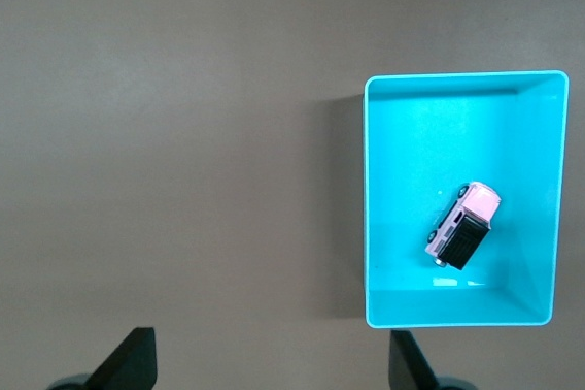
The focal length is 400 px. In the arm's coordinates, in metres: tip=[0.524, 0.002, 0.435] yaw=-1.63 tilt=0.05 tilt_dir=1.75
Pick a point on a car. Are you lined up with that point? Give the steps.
Car: pixel (463, 227)
Spot straight below the gripper: (306, 198)
Error right in the picture ≈ 0.202 m
Error up in the picture ≈ -0.030 m
Picture right, in the arm's axes = (cos(yaw), sin(yaw)) = (cos(-1.63), sin(-1.63)) = (-0.059, -0.998)
Picture up, in the arm's axes = (-sin(yaw), cos(yaw)) = (0.998, -0.059)
Move = error right · picture right + error up · picture up = 0.202 · (-0.059, -0.998) + (-0.030) · (0.998, -0.059) = (-0.042, -0.200) m
Goal = tip + move = (0.524, 0.002) + (-0.042, -0.200) = (0.482, -0.198) m
Distance to move = √((-0.042)² + (-0.200)²) = 0.204 m
Lined up (within 0.02 m)? 0.204 ≥ 0.02, so no
